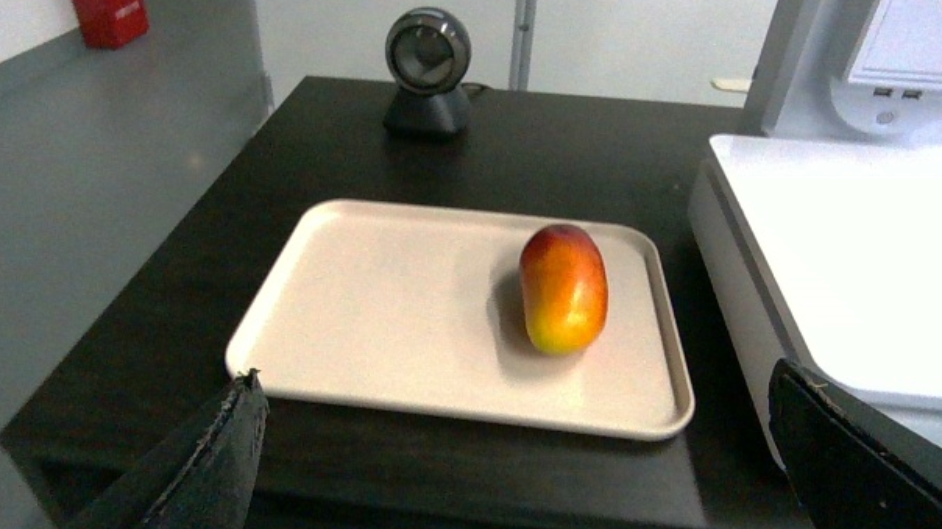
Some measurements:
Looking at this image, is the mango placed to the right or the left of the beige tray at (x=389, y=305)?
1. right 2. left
1.
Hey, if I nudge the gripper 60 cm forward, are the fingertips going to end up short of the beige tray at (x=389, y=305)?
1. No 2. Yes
1.
